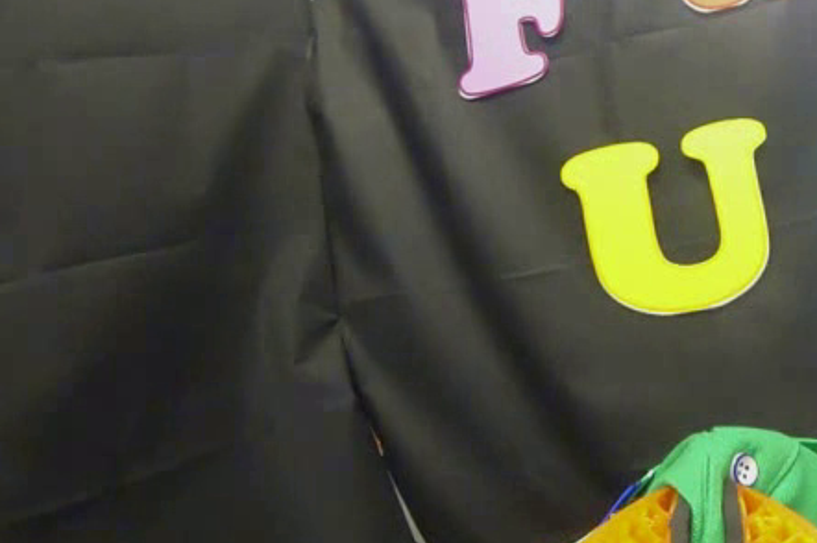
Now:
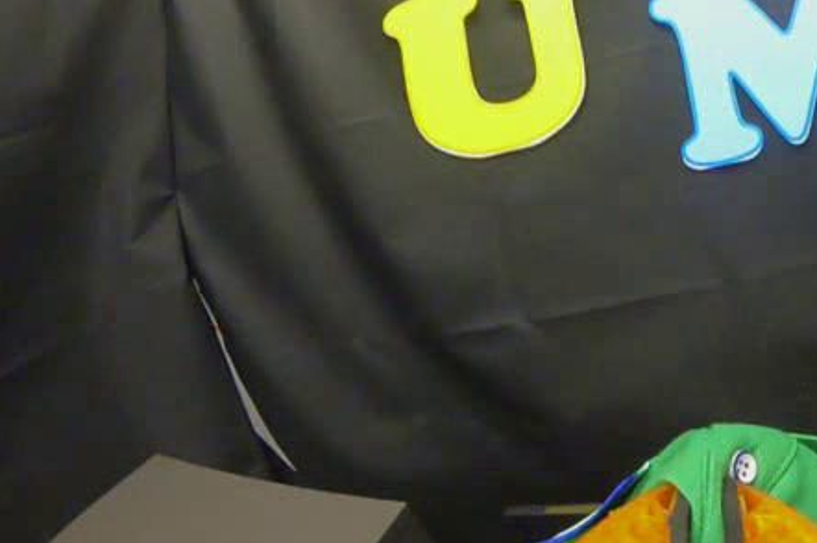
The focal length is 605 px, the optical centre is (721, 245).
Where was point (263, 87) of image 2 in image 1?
[431, 223]
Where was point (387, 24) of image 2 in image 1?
[565, 175]
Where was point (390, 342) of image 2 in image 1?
[565, 474]
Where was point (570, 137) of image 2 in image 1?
[753, 300]
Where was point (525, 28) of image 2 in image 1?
[708, 191]
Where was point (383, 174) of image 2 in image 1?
[563, 321]
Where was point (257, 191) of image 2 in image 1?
[429, 325]
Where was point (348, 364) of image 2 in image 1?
[518, 490]
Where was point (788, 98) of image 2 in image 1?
out of view
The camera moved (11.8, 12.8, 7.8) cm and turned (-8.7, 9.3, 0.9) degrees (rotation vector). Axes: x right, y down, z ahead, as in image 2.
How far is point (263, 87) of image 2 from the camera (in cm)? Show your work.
In image 1: (431, 223)
Lens distortion: too large to triangulate
Depth by eye ~ 74.6 cm
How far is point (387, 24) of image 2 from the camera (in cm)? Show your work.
In image 1: (565, 175)
Lens distortion: too large to triangulate
Depth by eye ~ 77.9 cm
